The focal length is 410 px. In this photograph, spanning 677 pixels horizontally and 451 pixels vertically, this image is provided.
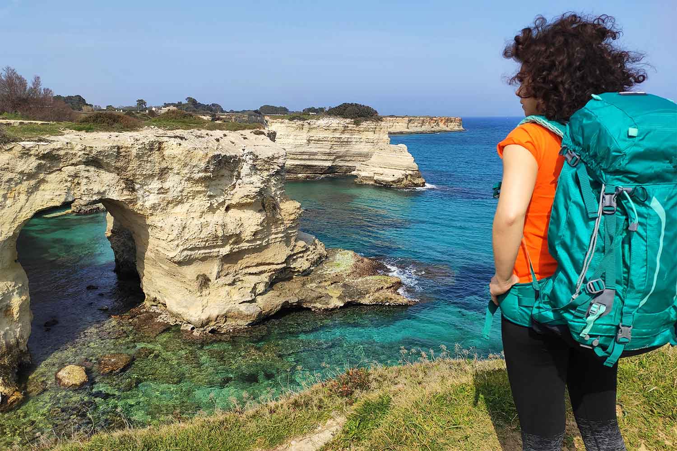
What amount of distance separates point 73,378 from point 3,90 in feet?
75.5

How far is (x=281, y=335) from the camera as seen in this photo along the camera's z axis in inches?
551

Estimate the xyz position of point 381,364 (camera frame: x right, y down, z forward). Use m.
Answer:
(1.26, 4.06, 12.13)

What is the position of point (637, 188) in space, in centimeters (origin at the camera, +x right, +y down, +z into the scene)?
(141, -17, 195)

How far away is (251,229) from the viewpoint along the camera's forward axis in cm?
1473

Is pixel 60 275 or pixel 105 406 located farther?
pixel 60 275

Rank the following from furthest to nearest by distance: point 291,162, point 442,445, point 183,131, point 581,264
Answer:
1. point 291,162
2. point 183,131
3. point 442,445
4. point 581,264

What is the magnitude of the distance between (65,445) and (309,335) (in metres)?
8.47

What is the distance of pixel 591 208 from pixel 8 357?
1333 centimetres

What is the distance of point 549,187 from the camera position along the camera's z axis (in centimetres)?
233

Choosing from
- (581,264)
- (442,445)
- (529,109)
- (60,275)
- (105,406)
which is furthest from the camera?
(60,275)

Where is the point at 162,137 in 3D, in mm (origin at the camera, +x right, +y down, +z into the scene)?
(-5399, -2703, 12695)

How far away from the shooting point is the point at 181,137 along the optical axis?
1325 centimetres

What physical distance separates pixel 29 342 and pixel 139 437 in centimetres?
928

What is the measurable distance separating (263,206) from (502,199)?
13.7 m

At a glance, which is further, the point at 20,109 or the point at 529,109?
the point at 20,109

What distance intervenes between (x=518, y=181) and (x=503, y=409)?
3.73 m

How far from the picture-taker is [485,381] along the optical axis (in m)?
5.49

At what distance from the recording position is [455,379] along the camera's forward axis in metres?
5.97

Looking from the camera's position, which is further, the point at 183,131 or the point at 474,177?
the point at 474,177

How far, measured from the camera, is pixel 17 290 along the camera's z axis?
35.4ft

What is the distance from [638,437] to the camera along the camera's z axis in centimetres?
429

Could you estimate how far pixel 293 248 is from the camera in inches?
672
